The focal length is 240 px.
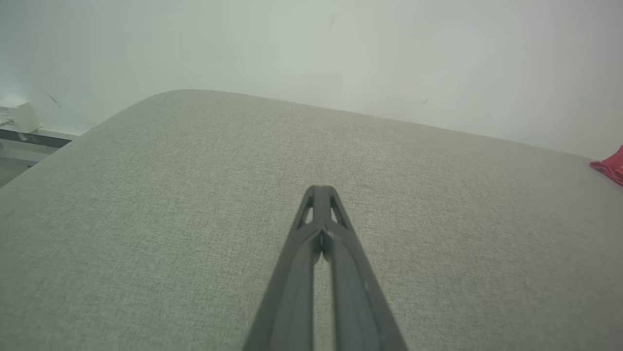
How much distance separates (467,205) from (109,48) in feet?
2.799

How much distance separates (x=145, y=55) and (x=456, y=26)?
0.755m

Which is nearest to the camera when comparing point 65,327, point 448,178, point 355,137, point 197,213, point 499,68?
point 65,327

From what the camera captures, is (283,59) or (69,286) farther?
(283,59)

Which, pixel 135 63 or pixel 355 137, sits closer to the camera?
pixel 355 137

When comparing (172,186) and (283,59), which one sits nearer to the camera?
(172,186)

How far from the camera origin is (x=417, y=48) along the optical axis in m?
0.544

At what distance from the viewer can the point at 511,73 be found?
1.831ft

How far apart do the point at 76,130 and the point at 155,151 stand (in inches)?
29.34

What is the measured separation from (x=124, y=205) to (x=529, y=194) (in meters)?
0.455

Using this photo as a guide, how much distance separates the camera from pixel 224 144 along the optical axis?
0.948 ft

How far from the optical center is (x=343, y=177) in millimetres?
263

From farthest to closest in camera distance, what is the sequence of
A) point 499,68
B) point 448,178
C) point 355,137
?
1. point 499,68
2. point 355,137
3. point 448,178

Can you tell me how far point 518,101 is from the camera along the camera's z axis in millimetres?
595

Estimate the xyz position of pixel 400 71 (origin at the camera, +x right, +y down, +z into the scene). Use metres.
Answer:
(0.218, -0.279, 0.575)

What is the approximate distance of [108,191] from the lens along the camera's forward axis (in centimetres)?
21.6

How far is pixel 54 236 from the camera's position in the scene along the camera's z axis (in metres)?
0.175

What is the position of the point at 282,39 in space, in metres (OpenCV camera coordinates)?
(-0.069, -0.344, 0.550)

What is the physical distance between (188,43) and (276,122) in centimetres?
41.5

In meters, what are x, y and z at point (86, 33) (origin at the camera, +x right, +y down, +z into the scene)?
(-0.574, -0.387, 0.562)

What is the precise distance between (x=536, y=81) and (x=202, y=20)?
0.825m

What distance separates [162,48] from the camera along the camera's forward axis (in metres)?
0.574

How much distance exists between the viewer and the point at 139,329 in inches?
5.61
